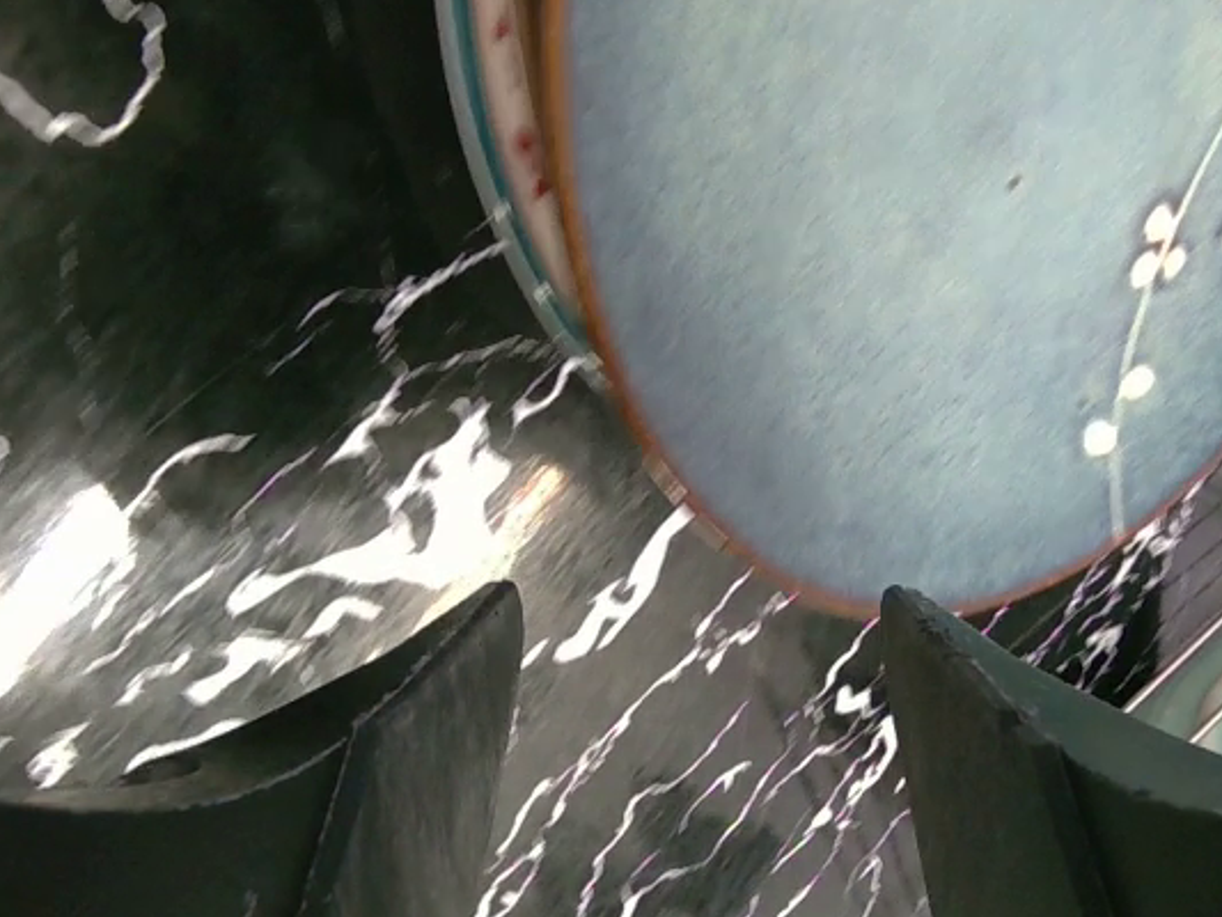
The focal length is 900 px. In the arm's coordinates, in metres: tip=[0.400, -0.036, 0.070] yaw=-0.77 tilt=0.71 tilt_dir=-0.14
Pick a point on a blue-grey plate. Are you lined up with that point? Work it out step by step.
Blue-grey plate: pixel (952, 262)
Spot straight below the gripper: (553, 473)
Gap right in the image ≈ 0.075 m
Gap up in the image ≈ 0.043 m
Image right, in the arm's axes = (cos(yaw), sin(yaw)) = (cos(-0.77), sin(-0.77)) = (0.718, -0.696)
Image up, in the arm's axes = (-sin(yaw), cos(yaw)) = (0.696, 0.718)
Move = gap right × image right + gap up × image up = 0.075 × (0.718, -0.696) + 0.043 × (0.696, 0.718) = (0.084, -0.021) m
New position = tip + move = (0.400, -0.036) + (0.084, -0.021) = (0.484, -0.057) m
Distance to move = √(0.084² + (-0.021)²) = 0.087 m
Lined up (within 0.02 m)? 0.087 ≥ 0.02, so no
